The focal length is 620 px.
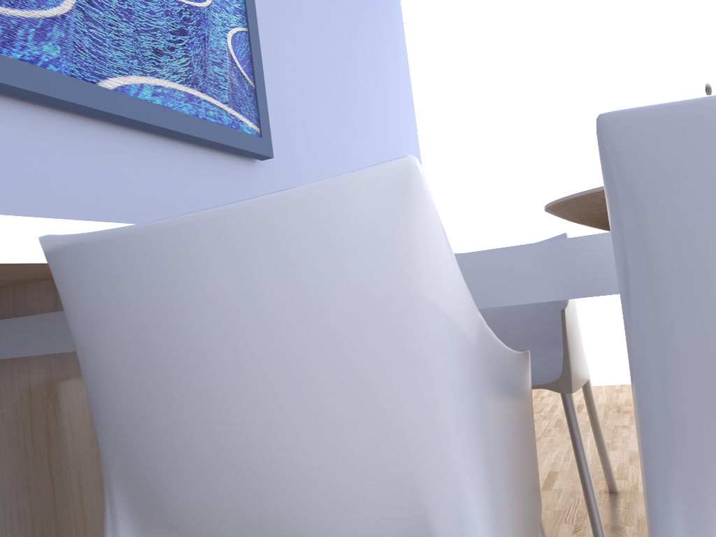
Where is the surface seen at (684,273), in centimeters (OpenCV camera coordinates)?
(22, 0, 42)

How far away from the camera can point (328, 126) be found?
109 inches

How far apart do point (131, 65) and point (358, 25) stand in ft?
6.32

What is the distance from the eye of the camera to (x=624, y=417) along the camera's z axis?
2.74 meters

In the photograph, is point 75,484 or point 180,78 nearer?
point 75,484

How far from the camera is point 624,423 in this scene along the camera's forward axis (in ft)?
8.67

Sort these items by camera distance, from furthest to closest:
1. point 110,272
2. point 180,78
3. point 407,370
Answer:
point 180,78 → point 110,272 → point 407,370

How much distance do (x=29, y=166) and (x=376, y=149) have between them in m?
2.11

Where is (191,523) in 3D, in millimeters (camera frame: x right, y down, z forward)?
(-162, 248, 604)

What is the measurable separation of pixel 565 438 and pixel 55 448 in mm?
2025

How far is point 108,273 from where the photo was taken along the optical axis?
0.57 meters

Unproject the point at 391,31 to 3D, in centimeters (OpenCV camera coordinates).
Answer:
(21, -144, 376)

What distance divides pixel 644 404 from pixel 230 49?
1.85m

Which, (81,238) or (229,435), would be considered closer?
(229,435)

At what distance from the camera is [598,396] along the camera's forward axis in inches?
128

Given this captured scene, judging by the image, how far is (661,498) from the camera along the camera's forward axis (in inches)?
18.4

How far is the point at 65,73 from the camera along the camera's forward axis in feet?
4.56

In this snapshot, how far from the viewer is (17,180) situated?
132cm

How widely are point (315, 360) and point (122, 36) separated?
1368mm

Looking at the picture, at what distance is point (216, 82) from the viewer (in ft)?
6.28

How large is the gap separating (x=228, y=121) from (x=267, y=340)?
1553 mm

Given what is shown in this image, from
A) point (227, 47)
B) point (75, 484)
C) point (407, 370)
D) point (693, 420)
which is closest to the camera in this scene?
point (693, 420)
